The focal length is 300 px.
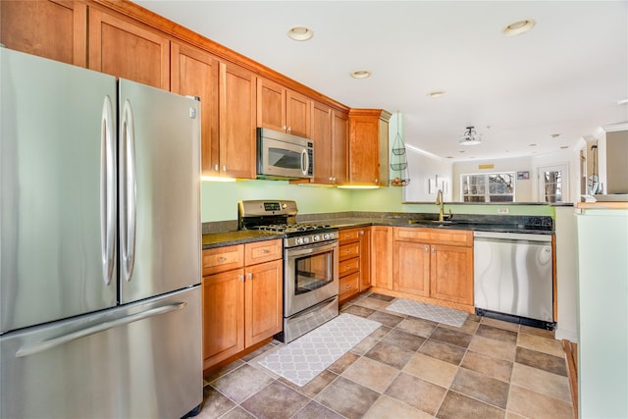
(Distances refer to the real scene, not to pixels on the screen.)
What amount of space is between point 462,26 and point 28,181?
255 centimetres

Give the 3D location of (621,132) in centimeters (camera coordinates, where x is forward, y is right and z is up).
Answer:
(497, 509, 127)

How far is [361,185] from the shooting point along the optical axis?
4043 mm

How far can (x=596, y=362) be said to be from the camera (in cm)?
138

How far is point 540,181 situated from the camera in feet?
28.1

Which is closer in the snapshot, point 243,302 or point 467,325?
point 243,302

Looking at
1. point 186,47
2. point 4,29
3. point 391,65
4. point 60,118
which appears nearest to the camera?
point 60,118

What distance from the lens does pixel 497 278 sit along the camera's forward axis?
307 centimetres

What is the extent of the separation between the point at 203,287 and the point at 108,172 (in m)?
0.97

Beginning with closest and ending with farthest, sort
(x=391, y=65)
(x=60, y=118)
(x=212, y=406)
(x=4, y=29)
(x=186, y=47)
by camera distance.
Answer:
(x=60, y=118), (x=4, y=29), (x=212, y=406), (x=186, y=47), (x=391, y=65)

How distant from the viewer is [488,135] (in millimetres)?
5965

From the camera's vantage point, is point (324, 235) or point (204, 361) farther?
point (324, 235)

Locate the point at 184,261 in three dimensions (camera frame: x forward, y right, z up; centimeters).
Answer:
(164, -71, -28)

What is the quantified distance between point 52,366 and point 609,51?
4077mm

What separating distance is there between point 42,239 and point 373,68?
2.61 meters

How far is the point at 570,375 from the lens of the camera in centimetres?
200

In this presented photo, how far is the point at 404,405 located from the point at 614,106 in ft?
15.4

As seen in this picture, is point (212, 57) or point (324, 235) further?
point (324, 235)

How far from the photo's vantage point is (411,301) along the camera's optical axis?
11.8 feet

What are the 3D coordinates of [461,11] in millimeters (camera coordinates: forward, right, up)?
(1881, 924, 1240)

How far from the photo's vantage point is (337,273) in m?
3.17

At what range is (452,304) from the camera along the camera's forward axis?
3.36 meters

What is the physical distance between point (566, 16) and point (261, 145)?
7.64ft
